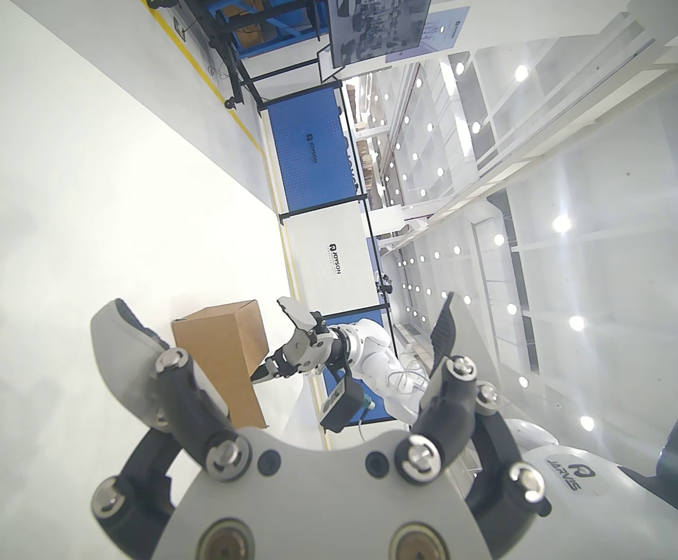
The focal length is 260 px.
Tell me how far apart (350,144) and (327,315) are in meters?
2.132

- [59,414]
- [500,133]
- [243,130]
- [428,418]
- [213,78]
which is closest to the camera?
[428,418]

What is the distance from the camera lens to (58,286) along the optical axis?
0.574 feet

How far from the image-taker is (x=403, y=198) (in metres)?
6.386

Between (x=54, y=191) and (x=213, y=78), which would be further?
(x=213, y=78)

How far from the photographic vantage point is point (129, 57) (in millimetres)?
1126

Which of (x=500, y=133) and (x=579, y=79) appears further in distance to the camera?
(x=500, y=133)

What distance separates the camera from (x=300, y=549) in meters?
0.043

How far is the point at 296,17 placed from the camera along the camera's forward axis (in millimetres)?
2090

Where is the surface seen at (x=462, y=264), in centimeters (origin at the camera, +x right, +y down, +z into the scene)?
(321.3, -46.1, 583.0)

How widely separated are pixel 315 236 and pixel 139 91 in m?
2.202

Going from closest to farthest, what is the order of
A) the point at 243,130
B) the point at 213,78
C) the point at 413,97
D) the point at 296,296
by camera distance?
1. the point at 213,78
2. the point at 243,130
3. the point at 296,296
4. the point at 413,97

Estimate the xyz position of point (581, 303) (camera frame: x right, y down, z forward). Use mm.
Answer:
(3929, 286, 3626)

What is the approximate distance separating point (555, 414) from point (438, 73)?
6.611 meters

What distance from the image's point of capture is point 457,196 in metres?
4.780

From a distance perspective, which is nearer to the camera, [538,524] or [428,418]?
[428,418]

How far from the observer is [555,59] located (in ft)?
9.206

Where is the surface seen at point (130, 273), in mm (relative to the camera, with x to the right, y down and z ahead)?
(-192, -11, 244)

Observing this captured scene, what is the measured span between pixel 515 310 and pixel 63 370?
6.103 m

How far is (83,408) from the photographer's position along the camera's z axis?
0.582 feet

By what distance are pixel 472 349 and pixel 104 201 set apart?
30.8cm

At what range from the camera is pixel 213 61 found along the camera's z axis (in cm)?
212.3

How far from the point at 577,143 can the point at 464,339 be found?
16.196 ft
